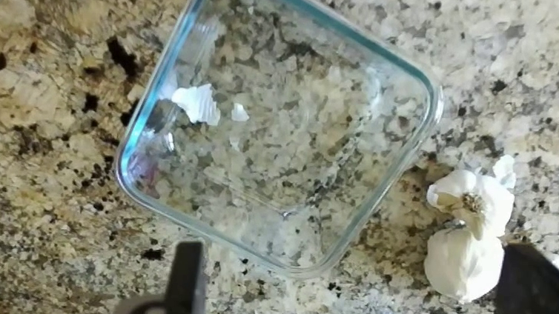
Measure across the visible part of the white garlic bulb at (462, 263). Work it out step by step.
Actual size ~ 5.1 cm
Opposite edges: (455, 298), (469, 230)
Apparent size = sqrt((469 - 455)**2 + (298 - 230)**2) = 69 px
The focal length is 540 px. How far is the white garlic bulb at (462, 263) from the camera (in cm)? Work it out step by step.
Distance from the camera = focal length * actual size / apparent size = 540 * 5.1 / 69 = 39.9 cm
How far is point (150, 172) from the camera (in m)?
0.414
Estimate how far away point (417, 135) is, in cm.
39.2
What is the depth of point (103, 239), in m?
0.444
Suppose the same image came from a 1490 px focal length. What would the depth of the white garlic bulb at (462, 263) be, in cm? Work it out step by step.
Distance from the camera = focal length * actual size / apparent size = 1490 * 5.1 / 69 = 110.1 cm
